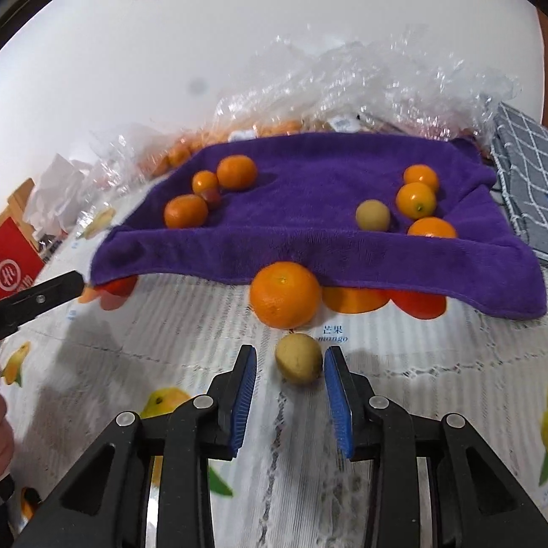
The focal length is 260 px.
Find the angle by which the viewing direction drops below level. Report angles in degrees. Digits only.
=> 44
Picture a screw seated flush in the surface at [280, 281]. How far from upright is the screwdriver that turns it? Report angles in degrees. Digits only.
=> 14
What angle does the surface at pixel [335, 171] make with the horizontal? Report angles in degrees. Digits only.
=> 2
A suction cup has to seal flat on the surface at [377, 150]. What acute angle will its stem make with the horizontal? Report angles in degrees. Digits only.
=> 35
